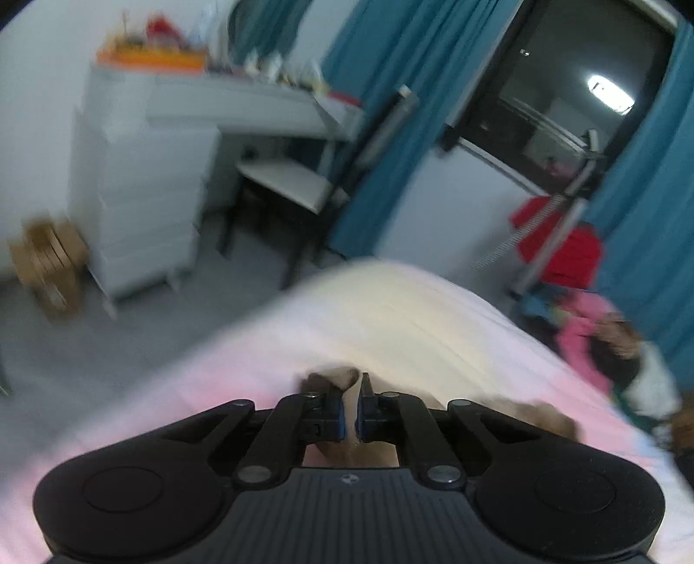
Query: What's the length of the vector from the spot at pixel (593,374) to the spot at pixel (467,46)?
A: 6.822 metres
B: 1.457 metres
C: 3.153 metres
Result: B
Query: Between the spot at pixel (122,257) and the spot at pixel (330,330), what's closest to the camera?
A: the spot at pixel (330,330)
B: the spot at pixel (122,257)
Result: A
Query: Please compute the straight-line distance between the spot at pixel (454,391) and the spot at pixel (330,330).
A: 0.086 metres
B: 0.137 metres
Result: B
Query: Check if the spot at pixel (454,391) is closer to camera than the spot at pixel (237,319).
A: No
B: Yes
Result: B
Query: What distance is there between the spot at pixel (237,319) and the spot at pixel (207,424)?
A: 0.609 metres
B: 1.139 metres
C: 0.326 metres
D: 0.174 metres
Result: B
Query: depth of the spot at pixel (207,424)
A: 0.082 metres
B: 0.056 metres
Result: A
